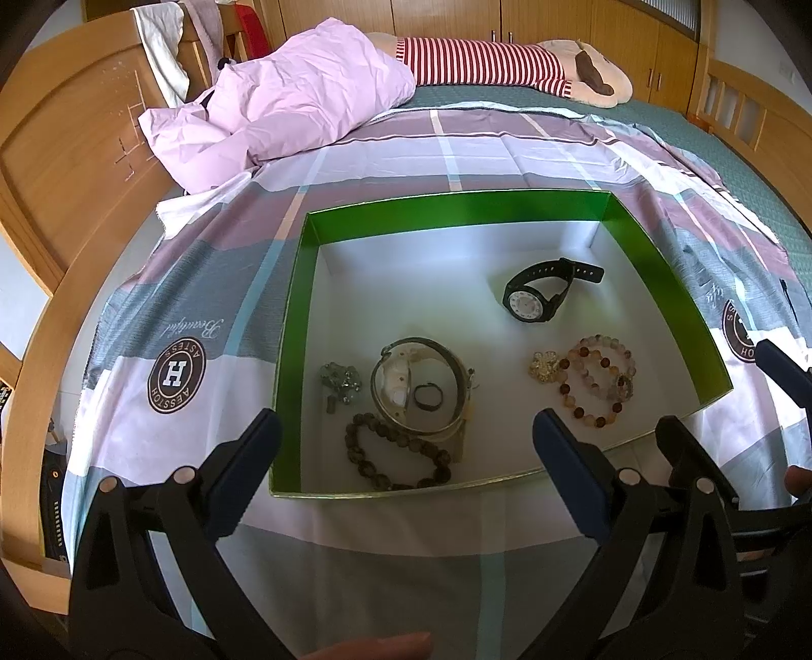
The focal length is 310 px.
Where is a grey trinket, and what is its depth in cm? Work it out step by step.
Pixel: (341, 383)
Opposite edges: (337, 364), (344, 404)
Size in the image = √((344 - 337)² + (404 - 364)²) = 41 px
True size ≈ 2.9 cm
Distance from the camera = focal length · true size / size in the image = 310 · 2.9 / 41 = 21.9 cm
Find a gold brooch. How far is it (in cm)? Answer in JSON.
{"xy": [544, 366], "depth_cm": 21.1}
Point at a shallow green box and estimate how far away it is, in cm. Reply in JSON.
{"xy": [300, 284], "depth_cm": 20.1}
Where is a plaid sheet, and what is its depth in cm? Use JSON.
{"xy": [406, 152], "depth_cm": 43.5}
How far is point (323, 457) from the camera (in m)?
0.190
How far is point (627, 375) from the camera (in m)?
0.198
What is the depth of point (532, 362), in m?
0.216
